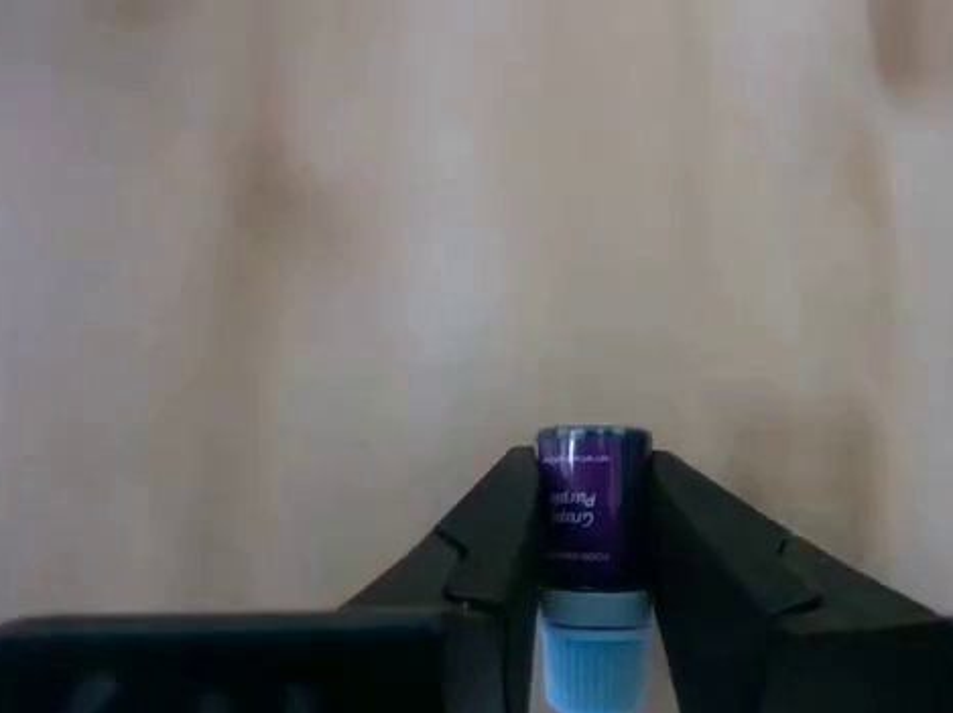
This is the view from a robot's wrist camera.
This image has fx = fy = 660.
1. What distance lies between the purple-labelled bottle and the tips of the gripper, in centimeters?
1.8 centimeters
